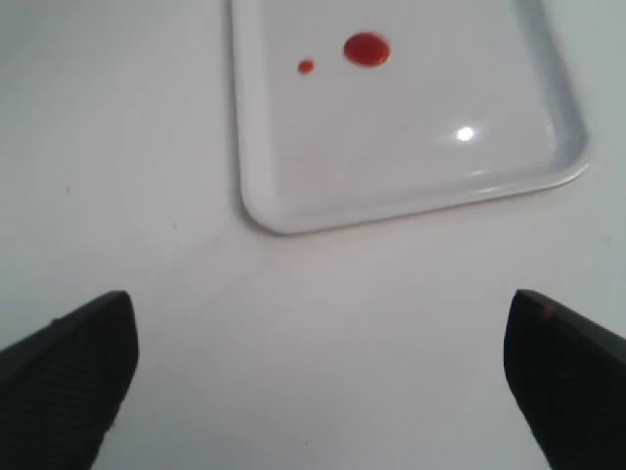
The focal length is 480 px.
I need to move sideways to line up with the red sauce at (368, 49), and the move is 4 cm right.
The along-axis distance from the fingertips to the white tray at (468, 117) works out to 18 cm.
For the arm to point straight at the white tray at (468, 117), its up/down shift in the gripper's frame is 3 cm up.
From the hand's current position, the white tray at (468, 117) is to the right.
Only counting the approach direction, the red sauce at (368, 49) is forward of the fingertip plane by 22 cm.
